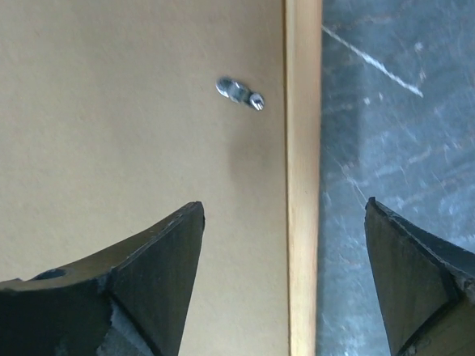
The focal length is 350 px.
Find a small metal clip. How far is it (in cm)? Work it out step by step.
Location: (232, 91)
Opposite edges: (217, 82), (263, 105)
Span in pixels = sqrt((263 - 217)**2 + (105 - 82)**2) = 51 px
True span ~ 2.6 cm
Depth = focal length * true span / span in pixels = 350 * 2.6 / 51 = 17.8 cm
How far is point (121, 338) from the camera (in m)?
0.08
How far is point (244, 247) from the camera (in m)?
0.21
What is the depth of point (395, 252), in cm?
10.9
